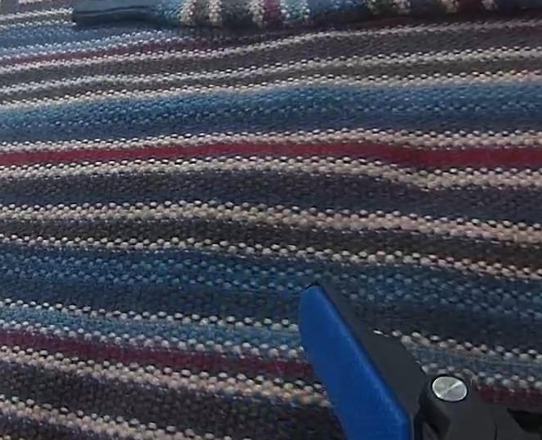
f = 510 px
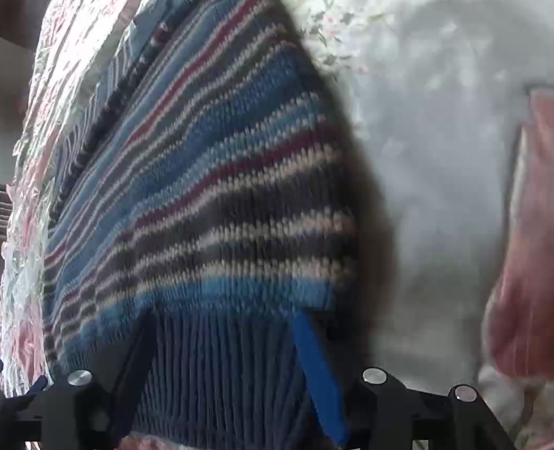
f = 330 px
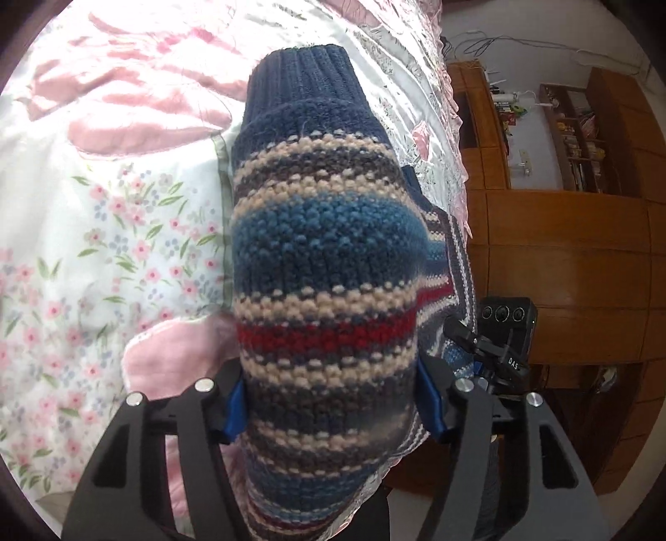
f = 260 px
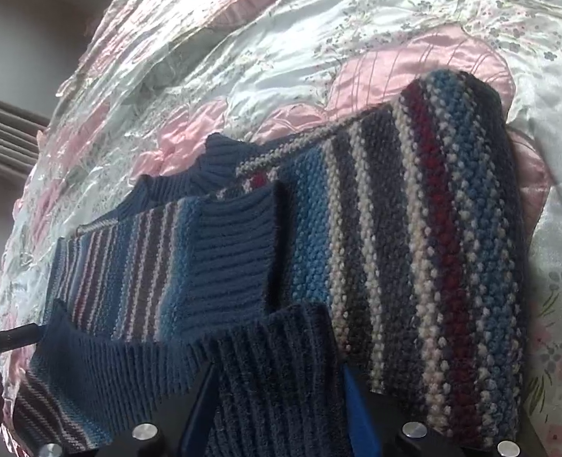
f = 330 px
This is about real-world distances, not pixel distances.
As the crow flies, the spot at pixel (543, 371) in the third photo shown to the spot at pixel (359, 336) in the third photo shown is 198.0 centimeters.
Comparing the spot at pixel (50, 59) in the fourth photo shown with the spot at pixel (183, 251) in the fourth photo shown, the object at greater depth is the spot at pixel (50, 59) in the fourth photo shown.
